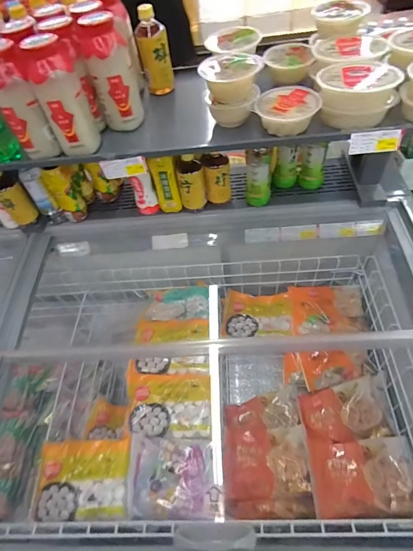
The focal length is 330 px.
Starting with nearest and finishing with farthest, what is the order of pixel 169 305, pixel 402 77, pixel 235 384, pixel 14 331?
pixel 402 77, pixel 14 331, pixel 169 305, pixel 235 384

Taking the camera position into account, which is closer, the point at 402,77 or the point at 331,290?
the point at 402,77

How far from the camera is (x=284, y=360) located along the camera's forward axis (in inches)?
40.44

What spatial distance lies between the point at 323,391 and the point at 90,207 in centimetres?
83.5

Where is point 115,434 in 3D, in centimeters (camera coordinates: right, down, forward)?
(-27.7, 48.4, 102.2)

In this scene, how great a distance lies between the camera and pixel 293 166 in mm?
882

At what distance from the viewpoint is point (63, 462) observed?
80.1 centimetres

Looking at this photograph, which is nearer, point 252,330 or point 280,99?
point 280,99

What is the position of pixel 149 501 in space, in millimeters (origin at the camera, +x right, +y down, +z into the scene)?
(-125, 494, 733)

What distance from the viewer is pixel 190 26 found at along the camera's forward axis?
2.22 metres

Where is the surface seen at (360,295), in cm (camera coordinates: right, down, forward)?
(47.0, 6.2, 102.0)

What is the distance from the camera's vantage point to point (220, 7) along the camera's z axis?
2.22 meters

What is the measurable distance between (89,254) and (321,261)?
690 mm

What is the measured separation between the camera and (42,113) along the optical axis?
0.64m

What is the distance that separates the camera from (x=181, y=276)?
1025 millimetres

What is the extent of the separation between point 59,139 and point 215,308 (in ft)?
7.55

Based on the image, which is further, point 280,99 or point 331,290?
point 331,290

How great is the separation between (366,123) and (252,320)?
2.023ft

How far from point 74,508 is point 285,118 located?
0.92 m

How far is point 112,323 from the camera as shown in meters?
1.21

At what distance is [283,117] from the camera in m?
0.63

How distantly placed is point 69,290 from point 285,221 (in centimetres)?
71.4

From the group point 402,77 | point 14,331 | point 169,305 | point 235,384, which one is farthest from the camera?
point 235,384
